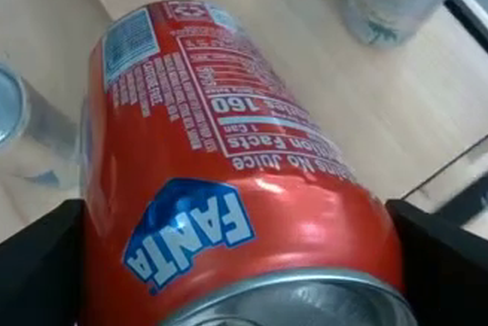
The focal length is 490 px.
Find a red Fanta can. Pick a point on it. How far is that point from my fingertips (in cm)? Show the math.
Where the fingertips would meet: pixel (246, 225), depth ~ 10.9 cm
Red Fanta can: pixel (247, 317), depth ~ 7.2 cm
Ahead = object depth - fingertip depth = 7.2 - 10.9 = -3.7 cm
Right of the fingertips ~ -0.3 cm
Down from the fingertips ~ 0.8 cm
Distance = sqrt(ahead**2 + right**2 + down**2) = sqrt((-3.7)**2 + (-0.3)**2 + 0.8**2) = 3.8 cm
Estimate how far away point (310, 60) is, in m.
0.332
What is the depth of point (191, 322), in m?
0.069
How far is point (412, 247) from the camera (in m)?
0.090
